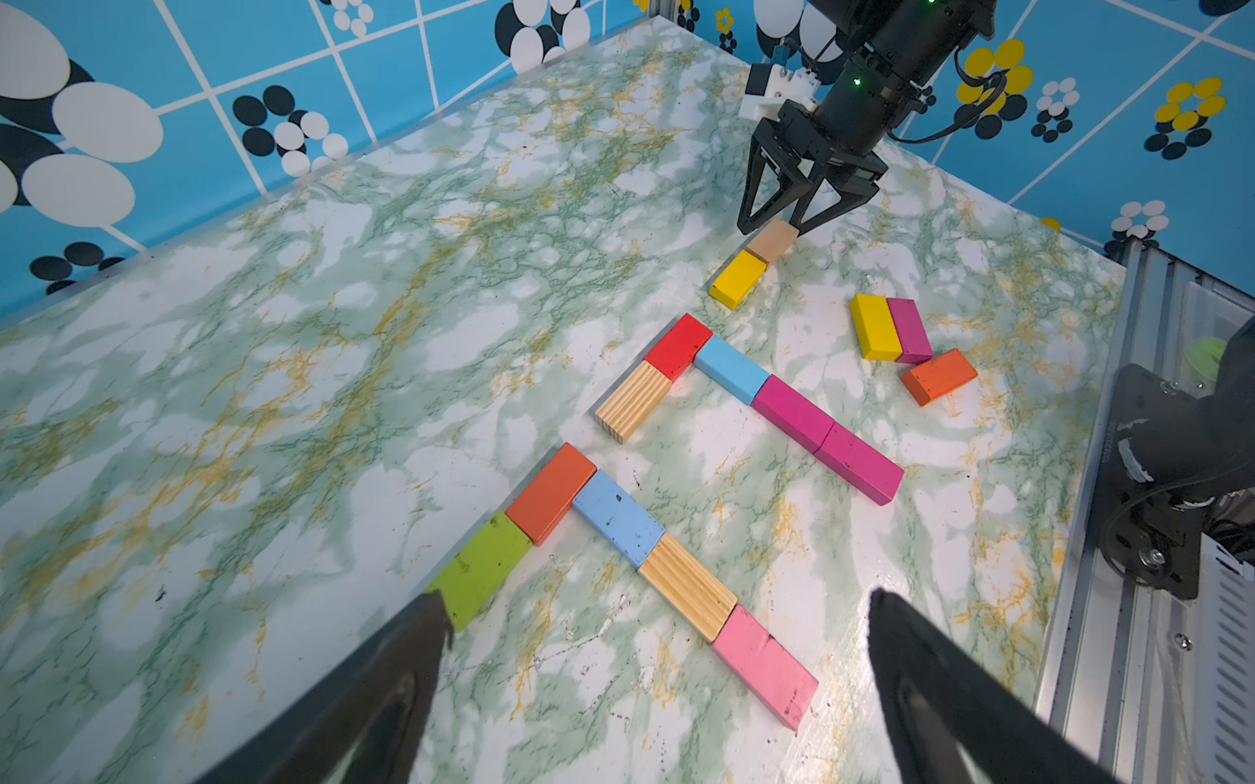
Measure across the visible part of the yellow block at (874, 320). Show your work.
Actual size: about 6.3 cm
Edge pixels: (867, 294), (885, 361)
Size in the image = sqrt((885 - 867)^2 + (361 - 294)^2) = 69 px
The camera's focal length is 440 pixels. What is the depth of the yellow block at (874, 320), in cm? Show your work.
Depth = focal length * actual size / size in the image = 440 * 6.3 / 69 = 40.2 cm
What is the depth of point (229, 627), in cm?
25.6
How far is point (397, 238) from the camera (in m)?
0.411
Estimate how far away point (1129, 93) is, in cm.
48.0
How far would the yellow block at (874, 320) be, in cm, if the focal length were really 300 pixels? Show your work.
Depth = focal length * actual size / size in the image = 300 * 6.3 / 69 = 27.4 cm
